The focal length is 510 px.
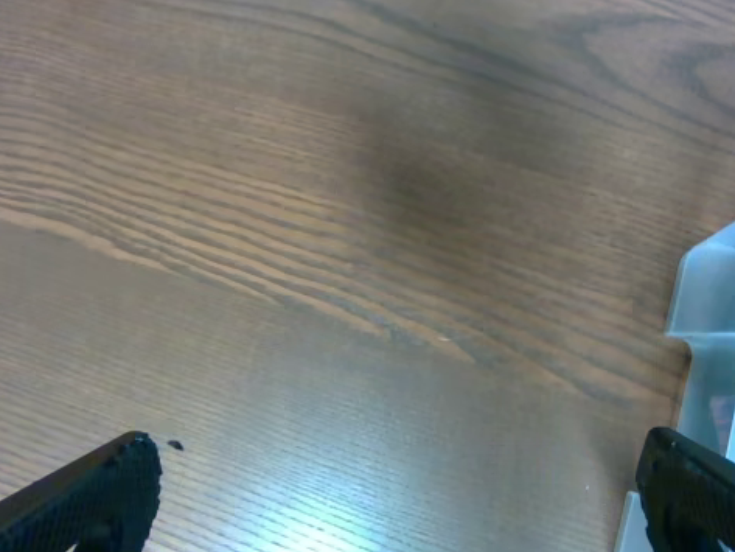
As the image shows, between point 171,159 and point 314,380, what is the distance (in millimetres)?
193

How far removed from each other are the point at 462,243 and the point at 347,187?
0.300 feet

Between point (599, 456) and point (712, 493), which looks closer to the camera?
point (712, 493)

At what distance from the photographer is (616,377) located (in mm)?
329

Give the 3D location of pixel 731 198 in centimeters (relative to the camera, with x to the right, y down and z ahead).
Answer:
(25.8, -5.5, 34.5)

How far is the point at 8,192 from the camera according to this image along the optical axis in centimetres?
38.0

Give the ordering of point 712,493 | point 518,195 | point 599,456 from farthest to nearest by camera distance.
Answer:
point 518,195 > point 599,456 > point 712,493

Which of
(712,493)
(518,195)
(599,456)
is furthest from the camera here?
(518,195)

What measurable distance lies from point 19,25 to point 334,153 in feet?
0.902

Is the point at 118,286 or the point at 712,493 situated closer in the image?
the point at 712,493

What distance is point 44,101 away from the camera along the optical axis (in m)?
0.391

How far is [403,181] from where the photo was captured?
362 mm

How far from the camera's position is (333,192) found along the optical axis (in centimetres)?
36.4

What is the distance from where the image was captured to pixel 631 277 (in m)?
0.340

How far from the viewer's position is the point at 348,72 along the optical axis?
0.380 meters

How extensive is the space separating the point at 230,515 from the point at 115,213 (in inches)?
8.88

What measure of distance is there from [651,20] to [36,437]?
0.535 meters

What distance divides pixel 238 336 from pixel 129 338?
0.076 metres

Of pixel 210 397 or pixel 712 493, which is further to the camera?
pixel 210 397

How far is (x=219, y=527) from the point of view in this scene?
32.8cm

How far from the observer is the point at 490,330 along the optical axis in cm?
34.0

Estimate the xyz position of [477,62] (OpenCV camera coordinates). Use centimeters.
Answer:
(8.3, -16.0, 37.5)

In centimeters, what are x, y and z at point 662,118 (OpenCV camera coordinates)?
(21.6, -11.5, 35.9)
